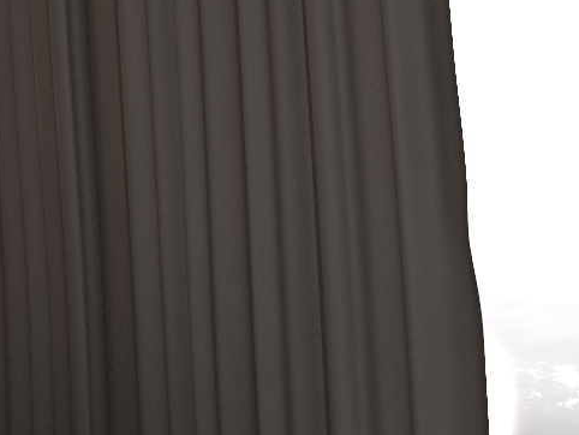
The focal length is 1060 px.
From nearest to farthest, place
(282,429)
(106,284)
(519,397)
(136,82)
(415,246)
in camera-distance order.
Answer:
(415,246) → (282,429) → (136,82) → (106,284) → (519,397)

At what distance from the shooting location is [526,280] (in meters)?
5.29

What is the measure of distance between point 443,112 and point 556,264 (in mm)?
4863

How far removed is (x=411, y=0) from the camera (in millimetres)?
1089

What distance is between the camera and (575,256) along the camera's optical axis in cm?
605

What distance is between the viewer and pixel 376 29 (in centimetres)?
115

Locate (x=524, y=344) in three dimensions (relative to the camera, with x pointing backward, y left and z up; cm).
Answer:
(-388, -83, -44)

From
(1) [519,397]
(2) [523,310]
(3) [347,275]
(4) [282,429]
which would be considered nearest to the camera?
(3) [347,275]

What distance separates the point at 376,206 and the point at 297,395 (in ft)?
0.83

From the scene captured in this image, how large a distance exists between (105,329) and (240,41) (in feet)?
1.69

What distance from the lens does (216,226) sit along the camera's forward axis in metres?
1.31

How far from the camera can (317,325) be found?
126cm

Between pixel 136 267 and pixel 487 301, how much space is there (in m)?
3.53

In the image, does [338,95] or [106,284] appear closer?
[338,95]

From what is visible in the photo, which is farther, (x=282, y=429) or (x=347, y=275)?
(x=282, y=429)

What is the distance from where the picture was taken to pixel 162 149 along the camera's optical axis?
139 cm

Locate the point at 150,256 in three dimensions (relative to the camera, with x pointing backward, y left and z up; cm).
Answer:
(-143, 19, -5)

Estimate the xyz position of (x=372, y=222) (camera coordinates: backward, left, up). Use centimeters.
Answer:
(-117, -9, -1)

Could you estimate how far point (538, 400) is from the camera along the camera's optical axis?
3140mm

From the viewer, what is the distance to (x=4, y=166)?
1.66 m

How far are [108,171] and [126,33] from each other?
0.66 feet

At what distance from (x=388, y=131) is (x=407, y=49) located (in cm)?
10

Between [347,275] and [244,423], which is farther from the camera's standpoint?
[244,423]
